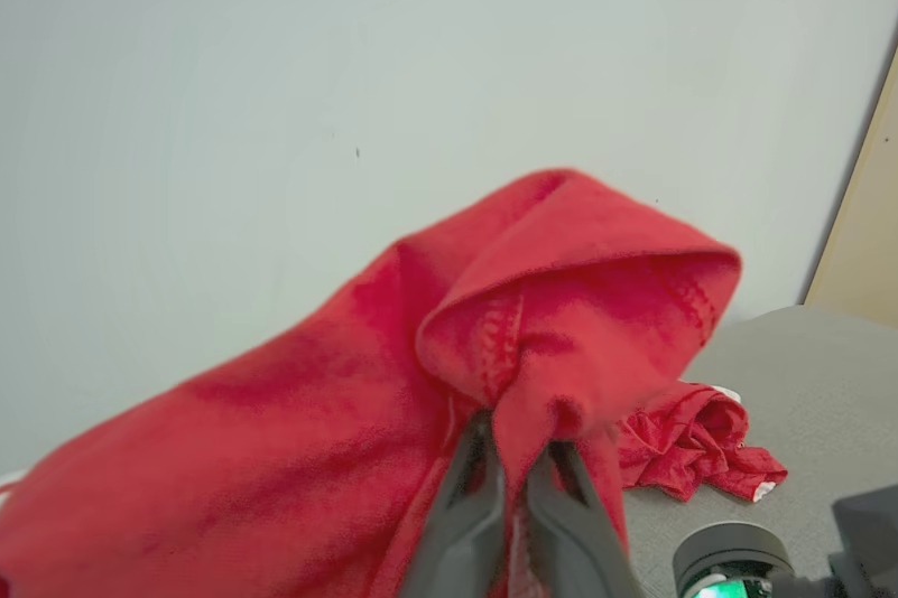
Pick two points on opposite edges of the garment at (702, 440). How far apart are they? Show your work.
Actual size: about 9.1 cm
Opposite edges: (702, 482), (704, 386)
Size in pixels = sqrt((704 - 702)^2 + (482 - 386)^2) = 96 px
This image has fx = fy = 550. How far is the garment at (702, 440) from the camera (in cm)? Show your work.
Depth = focal length * actual size / size in pixels = 550 * 9.1 / 96 = 52.1 cm
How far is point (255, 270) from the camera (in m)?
0.54
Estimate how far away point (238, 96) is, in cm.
46.5
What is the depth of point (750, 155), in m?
1.07
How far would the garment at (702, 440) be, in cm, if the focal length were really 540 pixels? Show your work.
Depth = focal length * actual size / size in pixels = 540 * 9.1 / 96 = 51.2 cm
